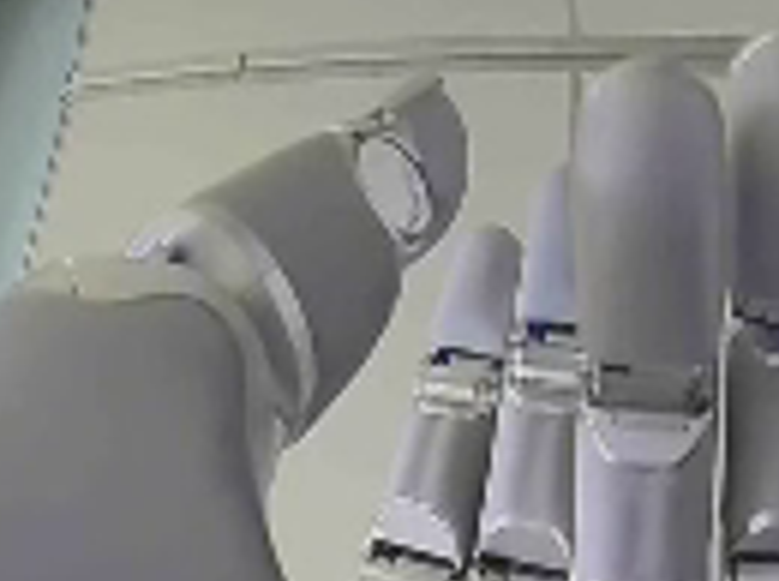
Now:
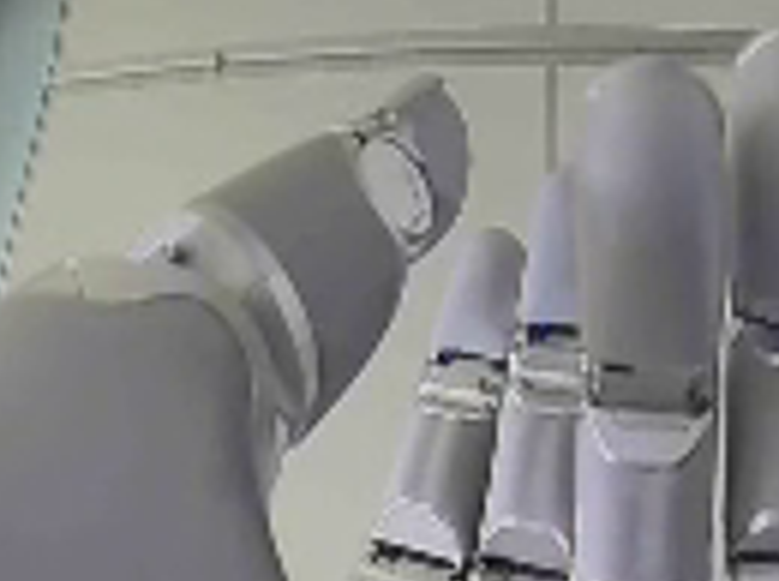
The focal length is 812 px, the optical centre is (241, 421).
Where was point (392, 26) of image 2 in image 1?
[415, 32]
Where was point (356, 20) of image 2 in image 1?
[380, 27]
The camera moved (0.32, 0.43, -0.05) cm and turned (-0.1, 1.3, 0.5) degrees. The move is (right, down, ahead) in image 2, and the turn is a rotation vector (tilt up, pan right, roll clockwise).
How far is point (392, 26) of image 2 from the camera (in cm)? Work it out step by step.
Same point in image 1: (415, 32)
Lens distortion: too large to triangulate
Depth ≈ 115.7 cm
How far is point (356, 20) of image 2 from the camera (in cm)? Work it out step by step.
Same point in image 1: (380, 27)
Lens distortion: too large to triangulate
Depth ≈ 118.5 cm
